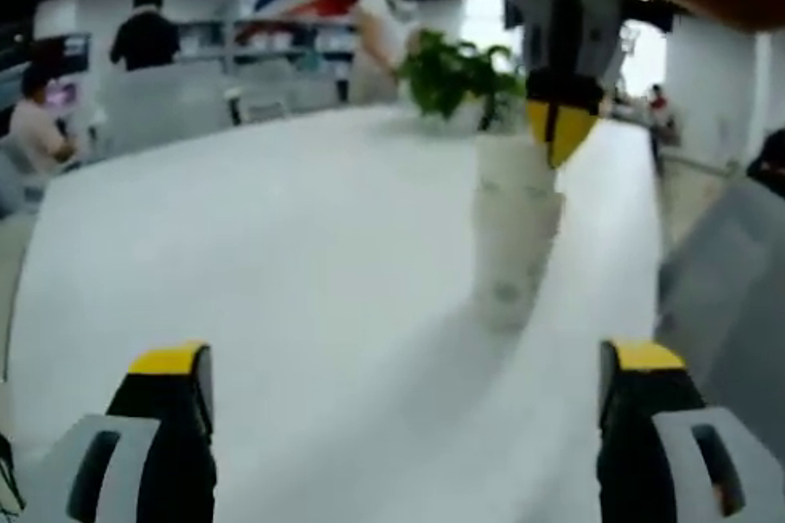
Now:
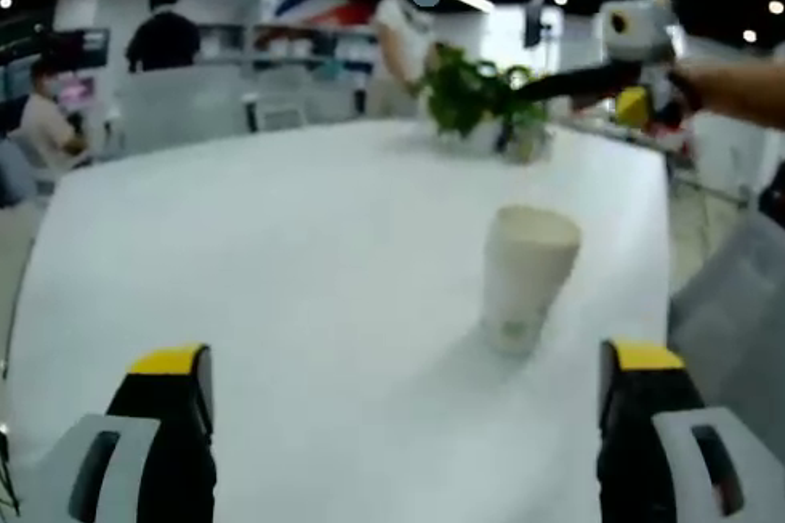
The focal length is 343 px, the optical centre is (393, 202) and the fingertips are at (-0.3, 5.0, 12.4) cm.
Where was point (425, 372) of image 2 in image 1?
[417, 356]
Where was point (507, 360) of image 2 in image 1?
[499, 335]
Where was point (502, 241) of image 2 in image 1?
[487, 207]
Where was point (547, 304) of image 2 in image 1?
[537, 267]
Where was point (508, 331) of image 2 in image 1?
[500, 295]
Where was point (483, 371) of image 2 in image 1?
[475, 350]
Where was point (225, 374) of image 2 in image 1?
[224, 374]
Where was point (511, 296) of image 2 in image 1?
[500, 260]
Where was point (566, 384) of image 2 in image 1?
[560, 360]
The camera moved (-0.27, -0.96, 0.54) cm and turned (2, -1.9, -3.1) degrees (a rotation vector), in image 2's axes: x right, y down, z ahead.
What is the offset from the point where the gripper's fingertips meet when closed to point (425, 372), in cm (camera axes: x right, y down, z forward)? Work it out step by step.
Same point in image 1: (417, 356)
Lens distortion: too large to triangulate
Depth by eye: about 24.0 cm
Right of the camera: about 2.5 cm
Down from the camera: about 13.1 cm
From the fingertips = (right, down, depth) - fingertips = (2.5, 13.1, 24.0) - (-0.3, 5.0, 12.4) = (2.8, 8.1, 11.6) cm
Between the fingers? no
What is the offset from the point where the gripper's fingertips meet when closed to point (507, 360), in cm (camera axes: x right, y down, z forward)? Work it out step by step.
Same point in image 1: (499, 335)
Lens distortion: too large to triangulate
Depth by eye: about 25.3 cm
Right of the camera: about 9.5 cm
Down from the camera: about 13.1 cm
From the fingertips = (right, down, depth) - fingertips = (9.5, 13.1, 25.3) - (-0.3, 5.0, 12.4) = (9.8, 8.1, 12.9) cm
Between the fingers? no
